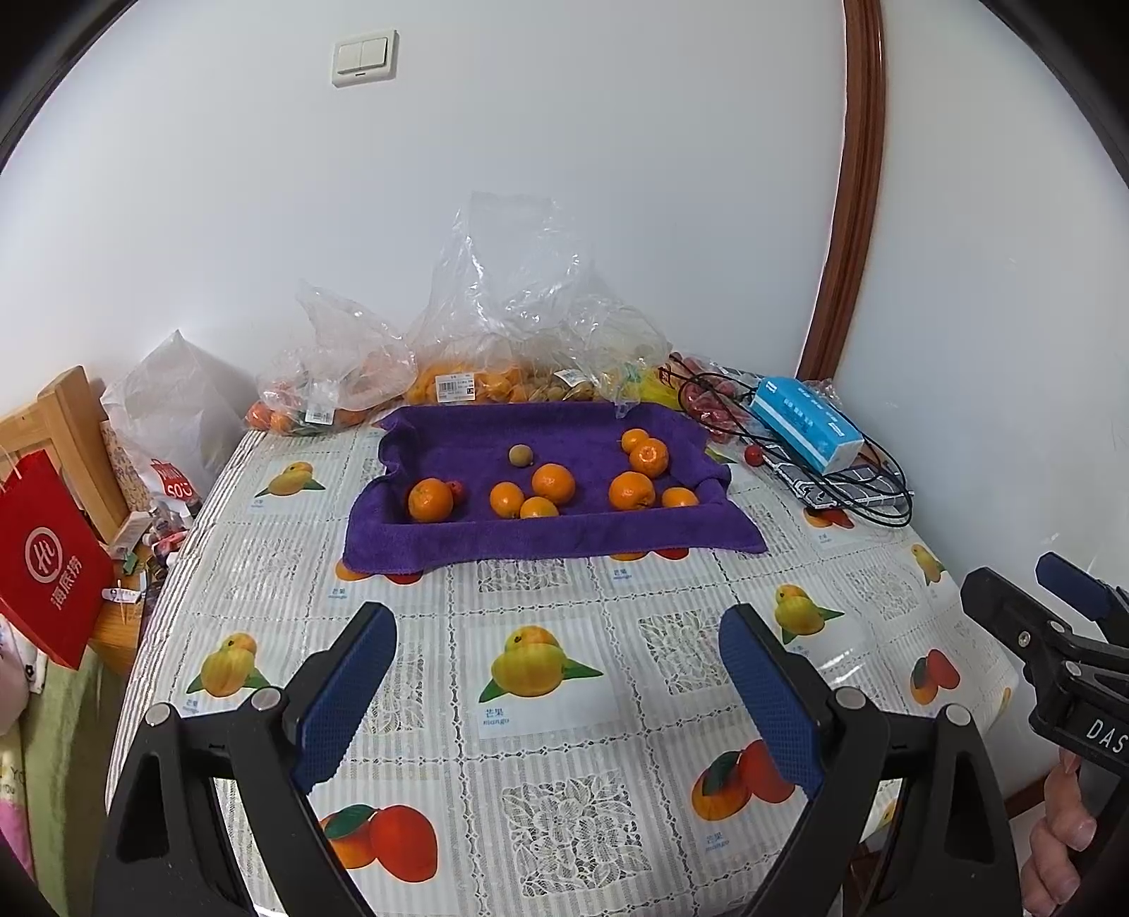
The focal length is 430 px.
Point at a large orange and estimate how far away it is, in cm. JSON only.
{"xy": [554, 482], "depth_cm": 40.8}
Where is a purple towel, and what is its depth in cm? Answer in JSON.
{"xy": [464, 444], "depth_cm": 50.2}
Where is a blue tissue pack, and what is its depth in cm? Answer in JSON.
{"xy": [829, 444], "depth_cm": 47.3}
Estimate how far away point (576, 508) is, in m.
0.429
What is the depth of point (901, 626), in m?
0.320
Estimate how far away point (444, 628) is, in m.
0.313
